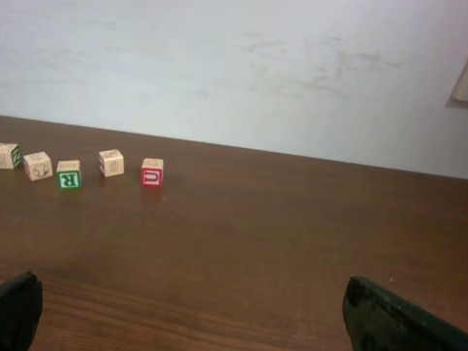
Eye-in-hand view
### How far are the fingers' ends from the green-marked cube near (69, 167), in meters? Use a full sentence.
Measured from the fingertips, the green-marked cube near (69, 167) is 0.392 m away.

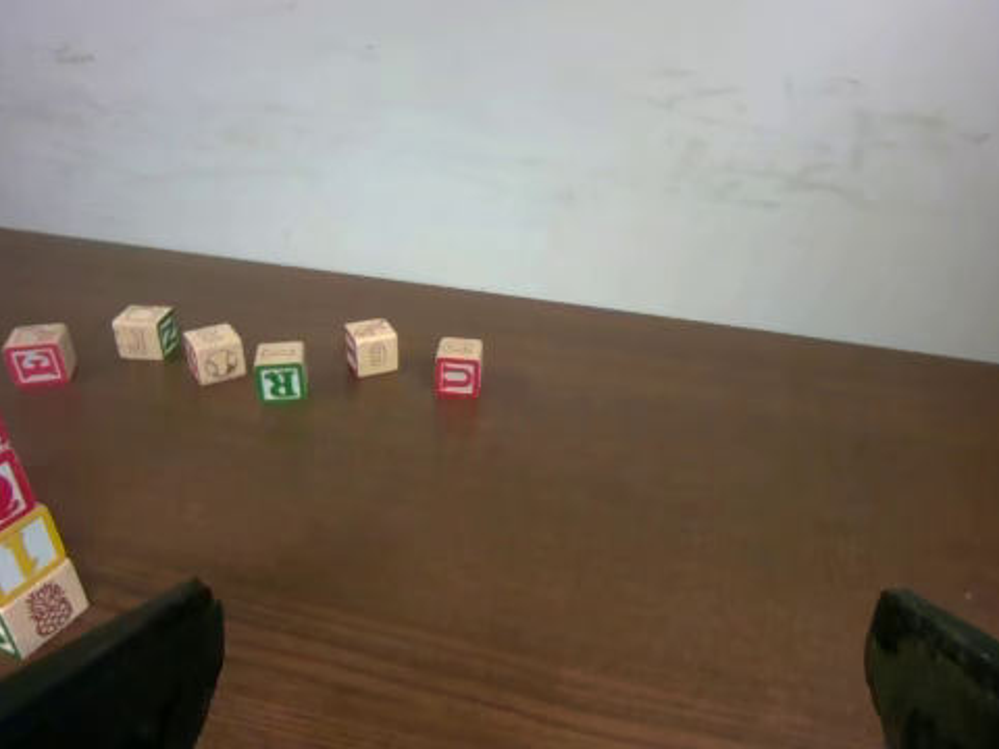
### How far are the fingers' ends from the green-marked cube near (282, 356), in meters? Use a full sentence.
Measured from the fingertips, the green-marked cube near (282, 356) is 0.392 m away.

